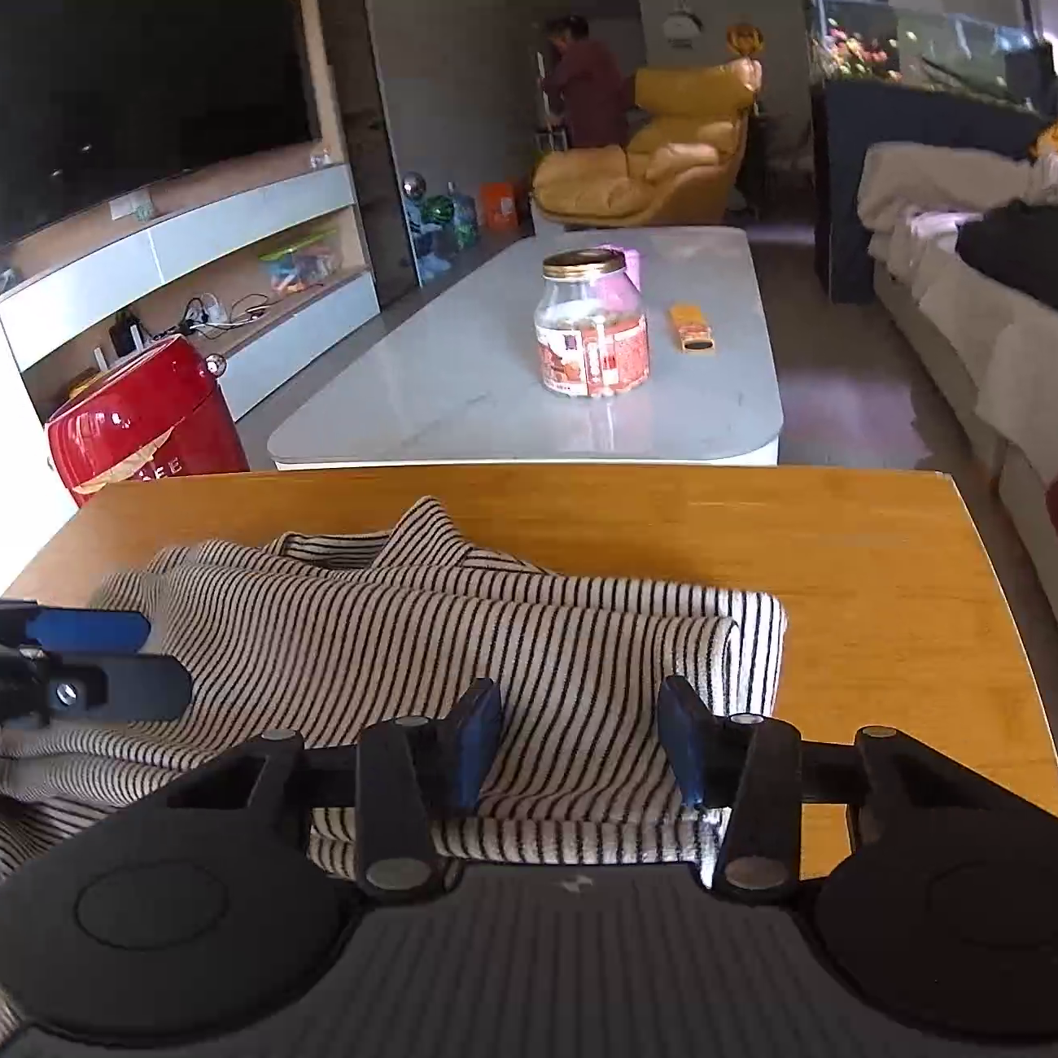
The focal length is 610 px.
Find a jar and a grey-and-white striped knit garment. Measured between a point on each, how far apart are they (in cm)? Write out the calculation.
Jar: pixel (591, 325), depth ≈ 58.3 cm
Grey-and-white striped knit garment: pixel (324, 637), depth ≈ 16.3 cm
Gap across the image ≈ 26.7 cm
Depth gap = 58.3 - 16.3 = 42.0 cm
Straight-line distance = sqrt(gap across the image^2 + depth gap^2) = sqrt(26.7^2 + 42.0^2) = 49.8 cm
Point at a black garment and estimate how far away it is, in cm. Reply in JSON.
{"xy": [1051, 247], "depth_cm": 75.8}
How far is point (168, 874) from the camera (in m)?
0.047
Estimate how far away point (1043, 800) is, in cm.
13.2
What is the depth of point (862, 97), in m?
1.506
